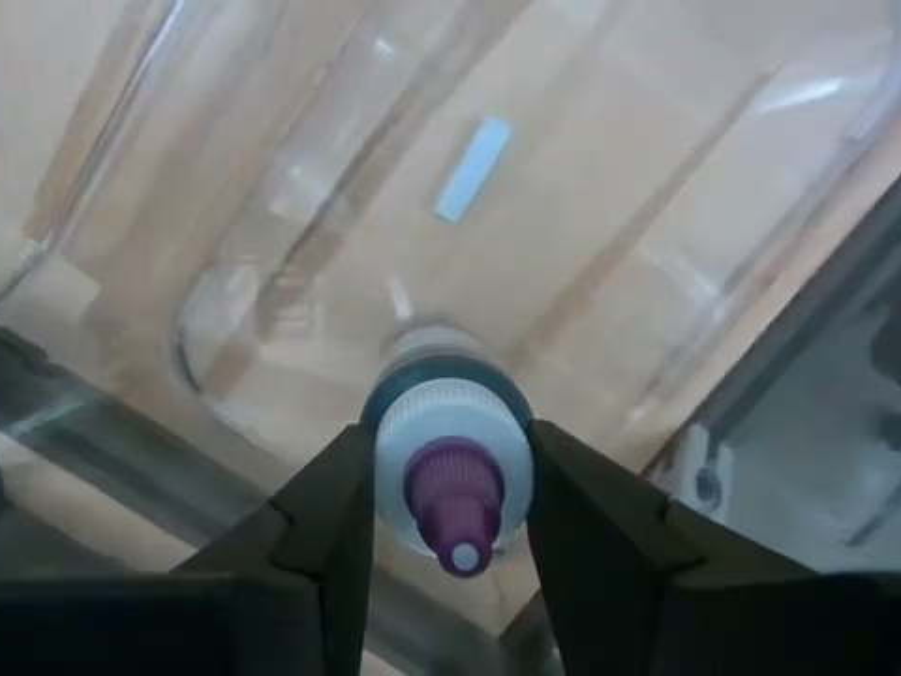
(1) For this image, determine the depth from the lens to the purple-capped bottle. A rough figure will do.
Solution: around 4 inches
